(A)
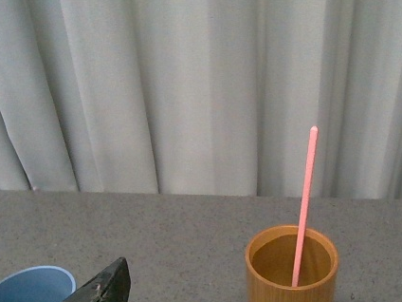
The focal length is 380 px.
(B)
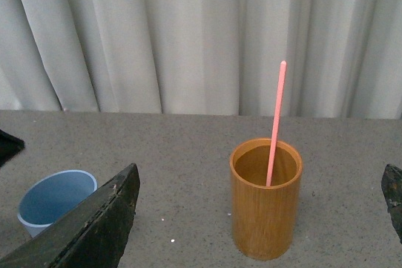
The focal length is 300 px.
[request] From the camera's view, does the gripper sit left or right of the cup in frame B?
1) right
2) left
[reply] 1) right
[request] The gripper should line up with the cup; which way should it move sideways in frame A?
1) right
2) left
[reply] 2) left
